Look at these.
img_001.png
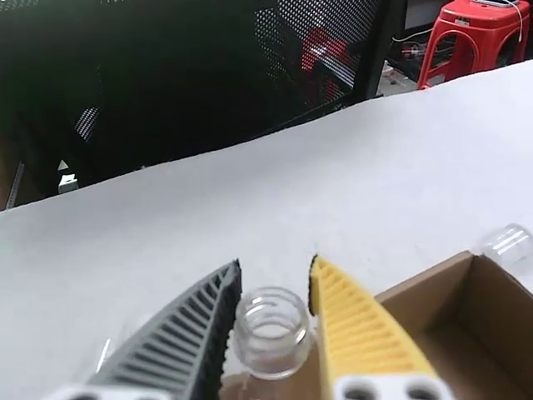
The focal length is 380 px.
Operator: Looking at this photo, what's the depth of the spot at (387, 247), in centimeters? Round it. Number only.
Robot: 26
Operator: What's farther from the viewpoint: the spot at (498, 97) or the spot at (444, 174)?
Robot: spot at (498, 97)
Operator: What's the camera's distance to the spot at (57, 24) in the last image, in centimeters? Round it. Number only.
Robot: 32
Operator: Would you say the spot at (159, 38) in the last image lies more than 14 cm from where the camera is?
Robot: Yep
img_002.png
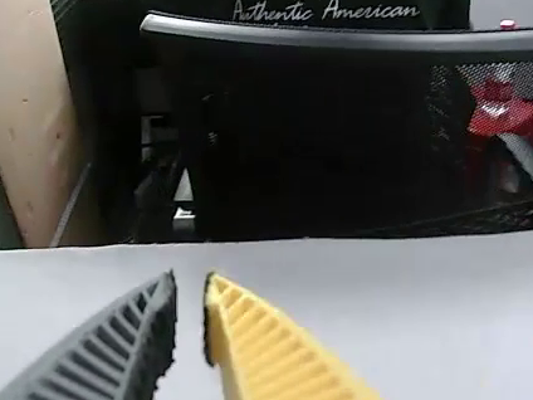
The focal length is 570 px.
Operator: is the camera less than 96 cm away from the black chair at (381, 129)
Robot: Yep
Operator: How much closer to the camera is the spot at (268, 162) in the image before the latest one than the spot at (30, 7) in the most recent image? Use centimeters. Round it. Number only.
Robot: 73
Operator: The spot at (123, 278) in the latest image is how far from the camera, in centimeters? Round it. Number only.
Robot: 47
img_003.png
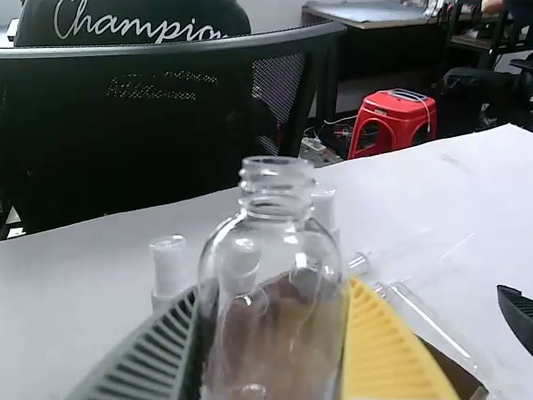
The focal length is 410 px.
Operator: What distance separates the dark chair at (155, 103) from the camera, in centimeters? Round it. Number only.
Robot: 51
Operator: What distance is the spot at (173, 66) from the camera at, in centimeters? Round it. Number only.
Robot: 47
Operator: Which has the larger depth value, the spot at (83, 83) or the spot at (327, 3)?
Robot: spot at (327, 3)
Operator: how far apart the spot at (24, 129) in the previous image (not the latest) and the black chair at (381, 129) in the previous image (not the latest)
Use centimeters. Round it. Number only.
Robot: 75
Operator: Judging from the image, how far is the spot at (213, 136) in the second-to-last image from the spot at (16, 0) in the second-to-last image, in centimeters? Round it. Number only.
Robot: 66
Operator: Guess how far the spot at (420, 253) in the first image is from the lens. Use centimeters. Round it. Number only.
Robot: 25
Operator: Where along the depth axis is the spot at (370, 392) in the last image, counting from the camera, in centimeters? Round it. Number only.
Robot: 8
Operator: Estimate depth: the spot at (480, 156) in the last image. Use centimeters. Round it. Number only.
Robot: 59
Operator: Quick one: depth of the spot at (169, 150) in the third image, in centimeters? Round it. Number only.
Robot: 57
